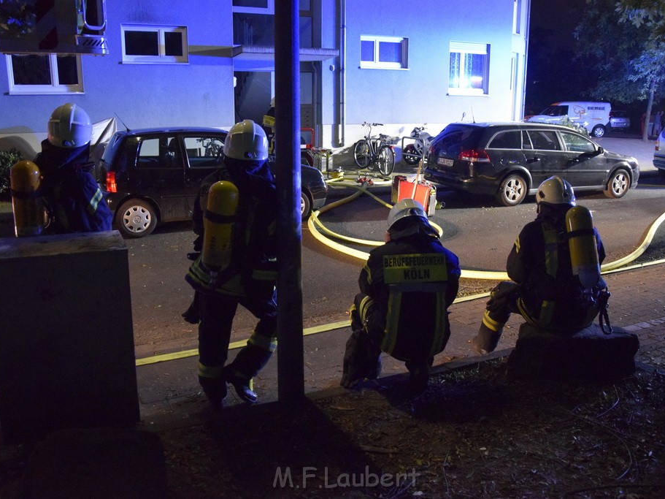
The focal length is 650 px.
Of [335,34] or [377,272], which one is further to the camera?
[335,34]

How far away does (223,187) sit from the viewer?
3.79 metres

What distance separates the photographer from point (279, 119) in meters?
3.83

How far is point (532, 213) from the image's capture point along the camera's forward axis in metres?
12.4

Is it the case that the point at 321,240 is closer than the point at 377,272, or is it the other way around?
the point at 377,272

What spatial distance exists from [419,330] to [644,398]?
1.68m

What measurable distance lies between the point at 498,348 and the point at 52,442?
3744 millimetres

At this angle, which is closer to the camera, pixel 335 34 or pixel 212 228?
pixel 212 228

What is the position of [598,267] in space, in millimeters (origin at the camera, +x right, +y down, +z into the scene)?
(1874, 128, 4501)

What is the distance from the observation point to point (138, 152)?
31.3 ft

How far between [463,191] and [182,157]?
18.8 ft

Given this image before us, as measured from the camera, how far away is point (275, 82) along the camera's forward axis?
388 cm

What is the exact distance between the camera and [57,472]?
10.9 ft

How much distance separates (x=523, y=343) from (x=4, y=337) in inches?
132

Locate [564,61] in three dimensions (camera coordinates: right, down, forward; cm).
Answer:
(1506, -1217, 4157)

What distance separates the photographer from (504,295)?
4.99 m

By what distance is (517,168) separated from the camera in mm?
12823

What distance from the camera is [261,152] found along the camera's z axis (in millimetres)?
4151

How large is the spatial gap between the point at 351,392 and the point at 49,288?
202cm

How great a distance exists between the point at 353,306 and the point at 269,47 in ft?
40.8

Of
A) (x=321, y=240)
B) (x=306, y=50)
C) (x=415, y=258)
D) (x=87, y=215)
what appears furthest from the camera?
(x=306, y=50)

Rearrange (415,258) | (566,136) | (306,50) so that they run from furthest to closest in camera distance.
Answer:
(306,50)
(566,136)
(415,258)

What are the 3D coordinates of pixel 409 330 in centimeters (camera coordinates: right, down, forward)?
(48, 51, 403)
